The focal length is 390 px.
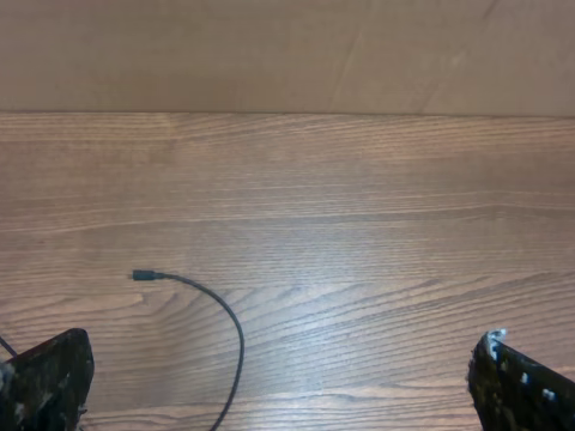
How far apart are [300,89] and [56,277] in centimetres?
38.4

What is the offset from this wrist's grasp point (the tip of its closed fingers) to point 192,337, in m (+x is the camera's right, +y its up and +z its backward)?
(-0.108, -0.105, -0.349)

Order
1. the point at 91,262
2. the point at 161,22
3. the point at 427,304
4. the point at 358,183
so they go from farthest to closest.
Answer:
the point at 358,183
the point at 427,304
the point at 91,262
the point at 161,22

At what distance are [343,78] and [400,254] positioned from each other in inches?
9.68

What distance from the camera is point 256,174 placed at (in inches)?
20.86

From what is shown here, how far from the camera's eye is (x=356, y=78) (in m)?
0.520

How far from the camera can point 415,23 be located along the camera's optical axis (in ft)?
1.450

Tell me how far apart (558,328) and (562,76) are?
35.0 centimetres

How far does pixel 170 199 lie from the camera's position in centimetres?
50.1

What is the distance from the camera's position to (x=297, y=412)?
43.0 centimetres

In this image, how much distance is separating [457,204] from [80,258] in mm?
500

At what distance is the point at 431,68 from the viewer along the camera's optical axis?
0.513m

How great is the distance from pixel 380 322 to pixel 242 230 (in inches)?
8.12

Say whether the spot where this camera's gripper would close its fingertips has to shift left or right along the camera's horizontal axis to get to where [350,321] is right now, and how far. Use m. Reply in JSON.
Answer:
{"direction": "right", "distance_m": 0.078}

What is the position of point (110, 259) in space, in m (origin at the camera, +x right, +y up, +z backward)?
(-0.212, -0.052, -0.464)

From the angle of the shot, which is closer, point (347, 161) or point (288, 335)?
point (288, 335)

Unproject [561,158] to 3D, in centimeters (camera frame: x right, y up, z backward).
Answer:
(43.2, 9.0, -61.0)

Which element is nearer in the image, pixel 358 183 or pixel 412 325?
pixel 412 325

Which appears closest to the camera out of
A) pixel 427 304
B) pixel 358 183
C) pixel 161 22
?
pixel 161 22

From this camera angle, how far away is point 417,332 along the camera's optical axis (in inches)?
18.87

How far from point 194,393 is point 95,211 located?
9.84 inches

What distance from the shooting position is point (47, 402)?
8.0cm

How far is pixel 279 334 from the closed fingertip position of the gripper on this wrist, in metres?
0.377

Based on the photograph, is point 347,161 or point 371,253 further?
point 347,161

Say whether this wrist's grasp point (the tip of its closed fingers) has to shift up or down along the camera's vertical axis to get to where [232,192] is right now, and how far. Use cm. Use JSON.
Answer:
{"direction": "up", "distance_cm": 6.5}

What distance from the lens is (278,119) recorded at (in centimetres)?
56.7

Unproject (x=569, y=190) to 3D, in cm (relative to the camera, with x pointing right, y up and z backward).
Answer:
(42.9, 3.7, -58.8)
